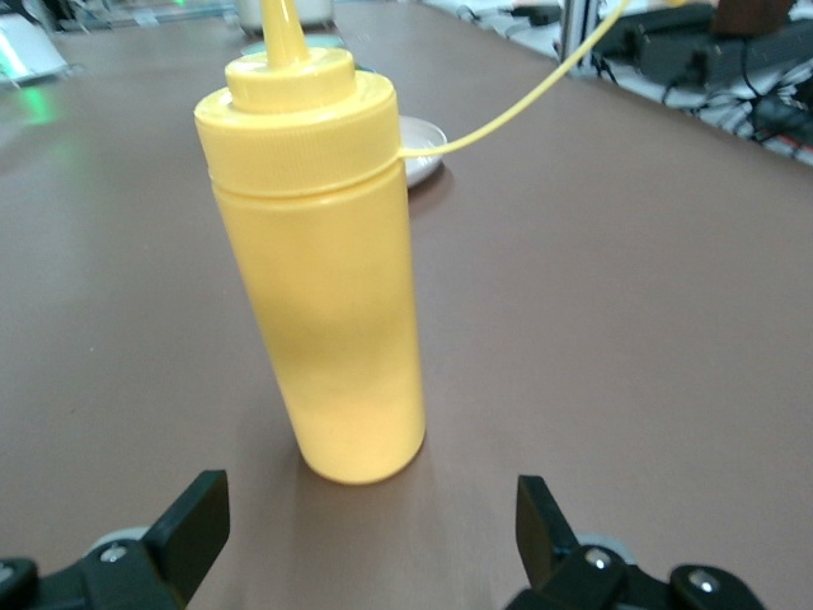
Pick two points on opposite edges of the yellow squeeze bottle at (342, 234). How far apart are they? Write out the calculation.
True size ~ 5.6 cm
Edge pixels: (237, 261), (407, 218)
Size in the image = sqrt((407 - 237)**2 + (261 - 218)**2) = 175 px
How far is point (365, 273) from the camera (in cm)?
15.4
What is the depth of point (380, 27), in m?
1.210
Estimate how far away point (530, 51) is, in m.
0.891
